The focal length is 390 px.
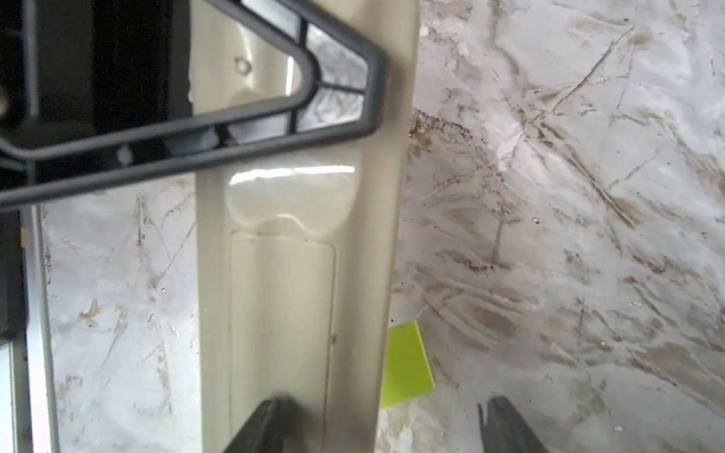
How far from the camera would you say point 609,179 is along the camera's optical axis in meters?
0.226

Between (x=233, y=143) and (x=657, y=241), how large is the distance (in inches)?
9.23

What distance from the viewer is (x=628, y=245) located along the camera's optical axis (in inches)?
8.41

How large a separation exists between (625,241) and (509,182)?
0.071 meters

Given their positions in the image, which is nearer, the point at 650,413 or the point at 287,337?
the point at 287,337

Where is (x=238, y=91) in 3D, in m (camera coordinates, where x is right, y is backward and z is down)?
(-0.026, -0.084, -0.027)

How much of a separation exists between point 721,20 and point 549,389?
0.266 meters

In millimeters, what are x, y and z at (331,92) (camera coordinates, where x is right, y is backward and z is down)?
(-6, -79, -26)

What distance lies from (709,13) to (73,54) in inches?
14.31

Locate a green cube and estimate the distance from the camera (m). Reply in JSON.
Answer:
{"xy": [405, 363], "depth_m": 0.183}

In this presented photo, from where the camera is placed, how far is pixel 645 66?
0.244 m

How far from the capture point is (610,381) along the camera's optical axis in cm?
19.7

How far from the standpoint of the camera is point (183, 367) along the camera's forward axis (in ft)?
0.741

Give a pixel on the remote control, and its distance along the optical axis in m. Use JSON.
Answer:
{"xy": [296, 274], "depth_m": 0.091}

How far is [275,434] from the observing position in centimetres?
9.2

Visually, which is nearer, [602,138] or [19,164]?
[19,164]

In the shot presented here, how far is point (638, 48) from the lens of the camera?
0.248m

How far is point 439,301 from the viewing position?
21.8cm

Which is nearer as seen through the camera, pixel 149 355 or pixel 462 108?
pixel 149 355
